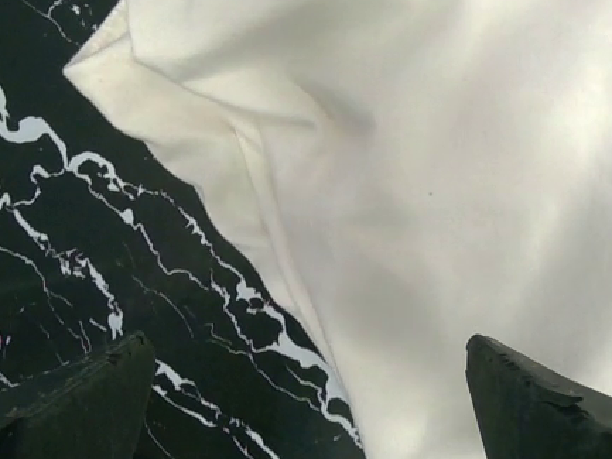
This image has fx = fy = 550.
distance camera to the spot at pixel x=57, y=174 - 276 millimetres.
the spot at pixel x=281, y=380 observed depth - 241 millimetres.
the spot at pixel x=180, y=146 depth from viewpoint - 213 millimetres.
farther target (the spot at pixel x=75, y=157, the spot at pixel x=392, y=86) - The spot at pixel x=75, y=157.
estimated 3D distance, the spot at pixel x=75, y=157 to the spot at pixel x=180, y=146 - 84 millimetres.
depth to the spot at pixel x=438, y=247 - 166 millimetres.
